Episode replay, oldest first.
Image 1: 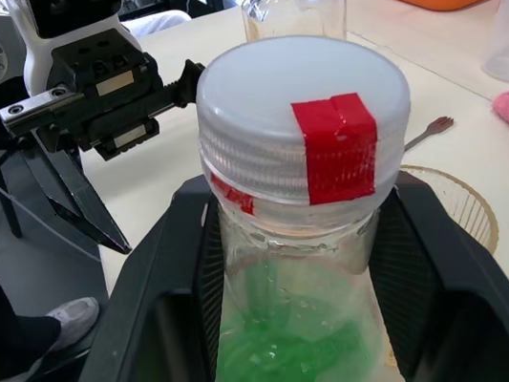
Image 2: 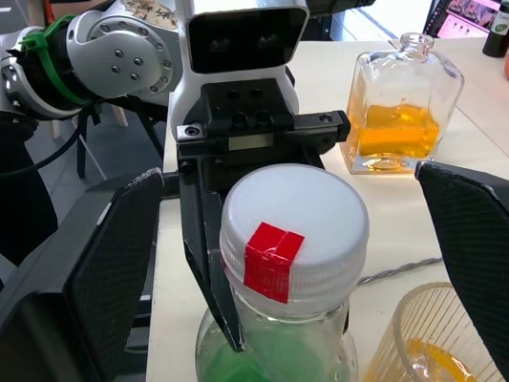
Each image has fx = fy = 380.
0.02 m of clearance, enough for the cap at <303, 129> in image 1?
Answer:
Nope.
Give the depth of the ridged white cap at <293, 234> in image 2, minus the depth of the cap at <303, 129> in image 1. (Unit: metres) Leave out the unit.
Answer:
0.026
